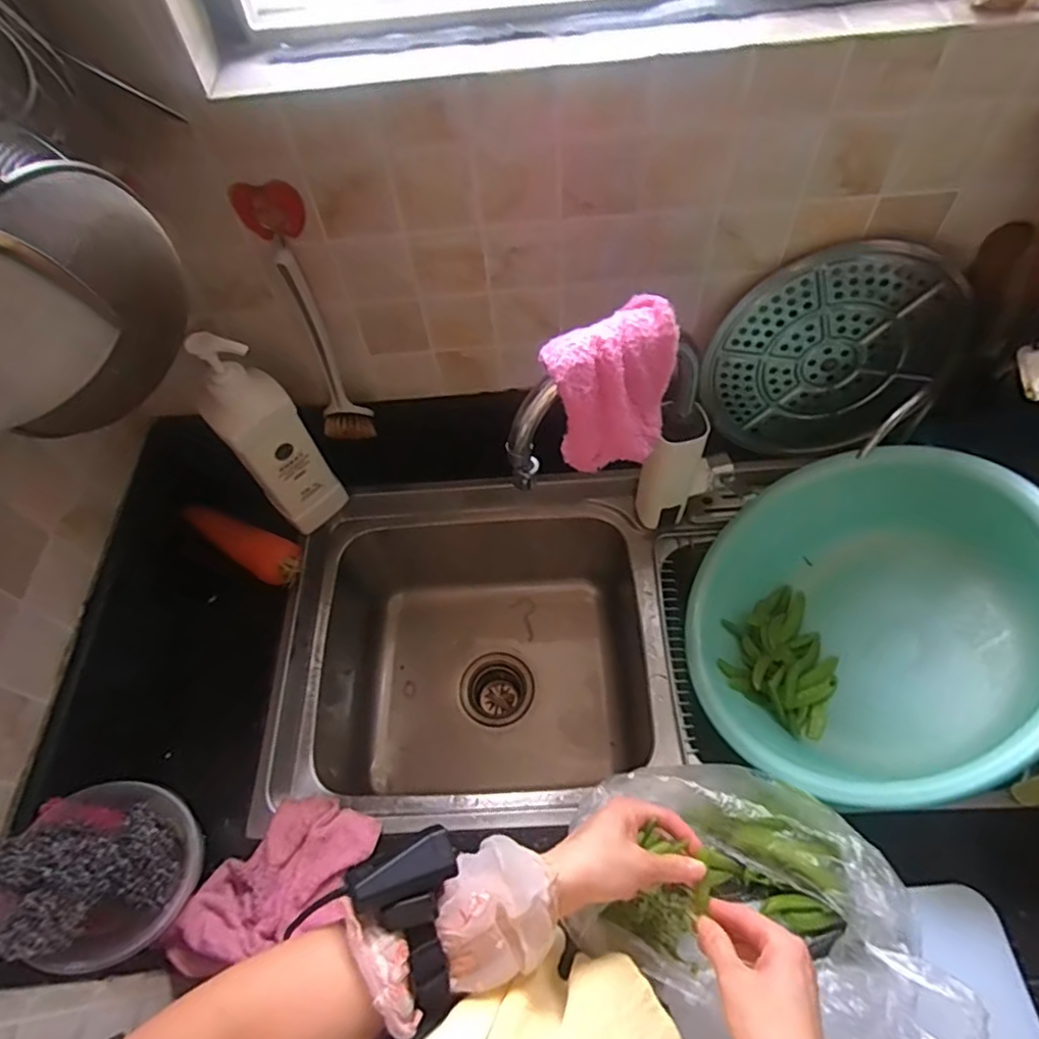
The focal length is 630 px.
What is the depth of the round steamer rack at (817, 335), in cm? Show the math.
Edges: (714, 429), (946, 263)
Physical size across the line of sight: about 32.9 cm
Apparent size = sqrt((946 - 714)^2 + (429 - 263)^2) = 285 px
Depth = focal length * physical size / apparent size = 630 * 32.9 / 285 = 72.7 cm
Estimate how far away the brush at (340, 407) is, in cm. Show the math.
Edges: (284, 240), (343, 439)
Physical size across the line of sight: about 22.7 cm
Apparent size = sqrt((343 - 284)^2 + (439 - 240)^2) = 208 px
Depth = focal length * physical size / apparent size = 630 * 22.7 / 208 = 68.8 cm
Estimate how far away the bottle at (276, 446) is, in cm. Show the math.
Edges: (188, 335), (333, 516)
Physical size across the line of sight: about 26.1 cm
Apparent size = sqrt((333 - 188)^2 + (516 - 335)^2) = 232 px
Depth = focal length * physical size / apparent size = 630 * 26.1 / 232 = 70.9 cm
